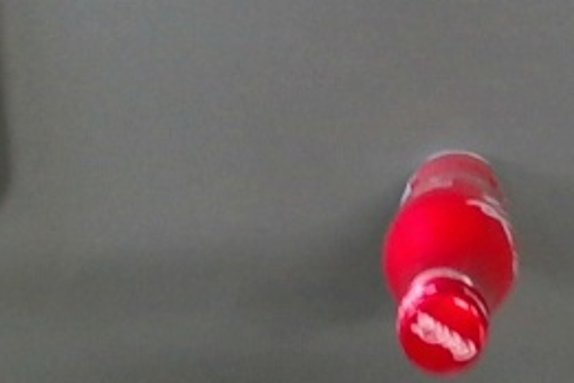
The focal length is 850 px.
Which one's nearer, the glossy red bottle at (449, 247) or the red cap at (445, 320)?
The red cap
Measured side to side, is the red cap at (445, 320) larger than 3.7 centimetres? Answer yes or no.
No
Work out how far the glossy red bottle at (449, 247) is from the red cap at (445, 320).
0.042 metres
